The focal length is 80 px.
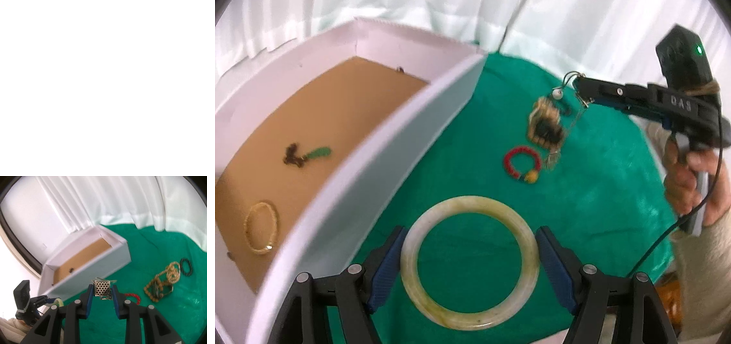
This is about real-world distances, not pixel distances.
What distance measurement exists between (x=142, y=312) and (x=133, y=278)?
8.50 inches

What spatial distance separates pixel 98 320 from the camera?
0.215 m

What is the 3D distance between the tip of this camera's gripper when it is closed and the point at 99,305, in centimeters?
16.0

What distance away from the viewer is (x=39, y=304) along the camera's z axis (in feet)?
0.522

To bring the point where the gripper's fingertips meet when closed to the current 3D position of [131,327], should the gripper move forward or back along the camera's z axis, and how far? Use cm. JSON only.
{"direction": "back", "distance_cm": 8.5}

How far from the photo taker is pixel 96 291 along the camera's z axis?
116mm

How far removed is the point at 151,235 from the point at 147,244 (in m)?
0.089

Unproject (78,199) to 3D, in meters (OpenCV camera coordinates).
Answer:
(-0.225, -0.620, 0.537)

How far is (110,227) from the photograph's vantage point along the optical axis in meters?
0.619

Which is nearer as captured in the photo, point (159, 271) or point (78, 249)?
point (159, 271)

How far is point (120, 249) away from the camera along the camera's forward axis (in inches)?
10.09

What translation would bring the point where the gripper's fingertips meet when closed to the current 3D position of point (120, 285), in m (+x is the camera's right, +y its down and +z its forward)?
(0.060, 0.035, 0.145)

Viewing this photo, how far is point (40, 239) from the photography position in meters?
0.897

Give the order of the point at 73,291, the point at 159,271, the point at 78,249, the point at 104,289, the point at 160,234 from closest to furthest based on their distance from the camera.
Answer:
the point at 104,289
the point at 159,271
the point at 73,291
the point at 160,234
the point at 78,249

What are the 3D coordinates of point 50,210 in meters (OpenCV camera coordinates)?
(-0.799, -0.844, 0.811)

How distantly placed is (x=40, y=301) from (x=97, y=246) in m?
0.421

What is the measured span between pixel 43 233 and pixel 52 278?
0.912m

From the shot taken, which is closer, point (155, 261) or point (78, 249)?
point (155, 261)

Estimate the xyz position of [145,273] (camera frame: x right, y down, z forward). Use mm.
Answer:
(153, 31, 262)

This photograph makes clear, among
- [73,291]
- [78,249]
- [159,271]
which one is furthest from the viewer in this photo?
[78,249]

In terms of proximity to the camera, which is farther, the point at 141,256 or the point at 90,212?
the point at 90,212

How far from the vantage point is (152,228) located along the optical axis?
0.398 meters

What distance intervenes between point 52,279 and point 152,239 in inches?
26.07

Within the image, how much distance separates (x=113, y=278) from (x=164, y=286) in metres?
0.190

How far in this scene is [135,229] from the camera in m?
0.460

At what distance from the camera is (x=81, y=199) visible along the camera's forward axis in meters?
0.510

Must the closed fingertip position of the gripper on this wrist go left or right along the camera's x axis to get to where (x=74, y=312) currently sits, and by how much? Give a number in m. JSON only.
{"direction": "left", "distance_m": 0.027}
